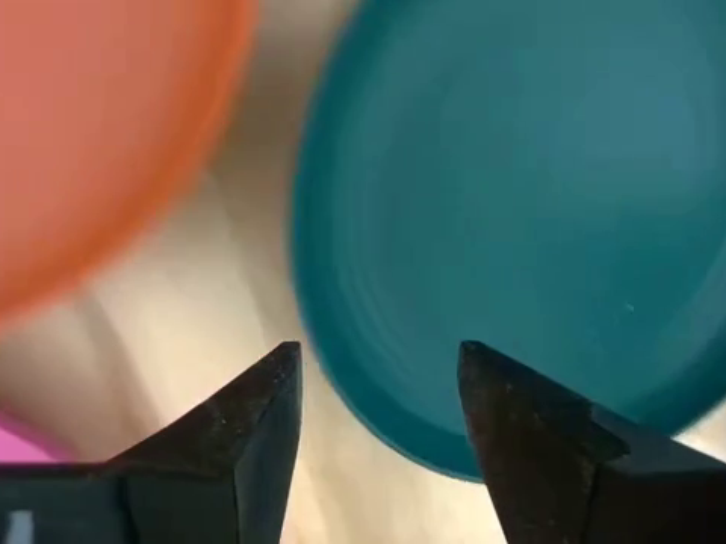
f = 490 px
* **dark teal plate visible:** yes
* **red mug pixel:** red mug not found
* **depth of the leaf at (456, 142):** not in view
